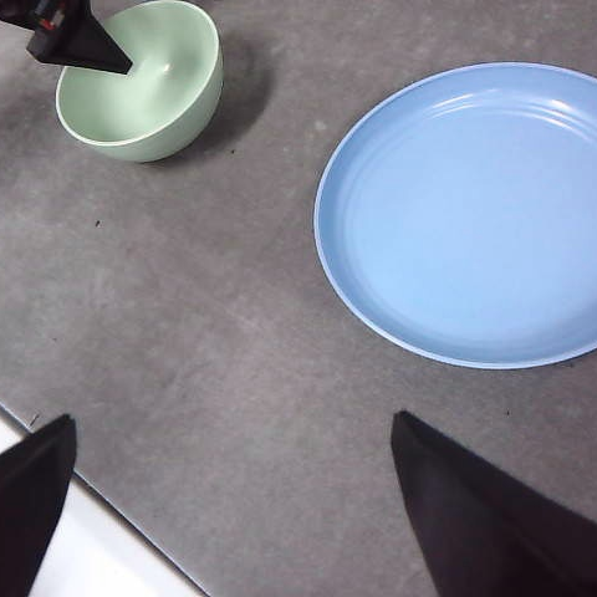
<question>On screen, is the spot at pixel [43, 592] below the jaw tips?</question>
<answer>Yes</answer>
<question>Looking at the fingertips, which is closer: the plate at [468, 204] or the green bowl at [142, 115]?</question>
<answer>Nearer: the plate</answer>
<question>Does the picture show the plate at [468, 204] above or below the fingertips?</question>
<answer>Above</answer>
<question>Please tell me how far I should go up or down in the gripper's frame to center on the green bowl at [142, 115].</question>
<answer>0.044 m up</answer>
